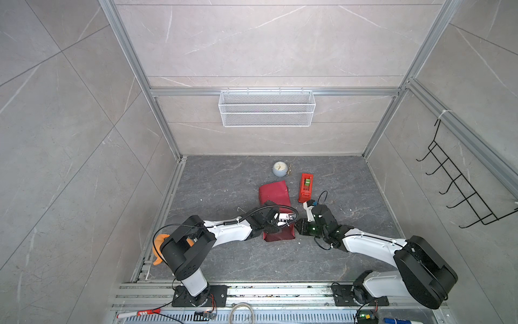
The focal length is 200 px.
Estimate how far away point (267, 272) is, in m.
0.808
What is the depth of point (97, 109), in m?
0.672
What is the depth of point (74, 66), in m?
0.580
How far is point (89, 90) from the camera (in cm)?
63.1
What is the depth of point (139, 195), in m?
0.876
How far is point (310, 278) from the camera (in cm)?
79.7
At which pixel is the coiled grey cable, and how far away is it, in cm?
(233, 304), 73.1 cm
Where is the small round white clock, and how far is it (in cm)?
(280, 168), 110.8 cm
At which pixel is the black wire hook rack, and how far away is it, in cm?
(479, 207), 63.1 cm
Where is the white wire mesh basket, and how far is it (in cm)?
(233, 111), 95.2 cm
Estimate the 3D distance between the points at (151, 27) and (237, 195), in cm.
79.4
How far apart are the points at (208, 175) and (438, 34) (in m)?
1.188
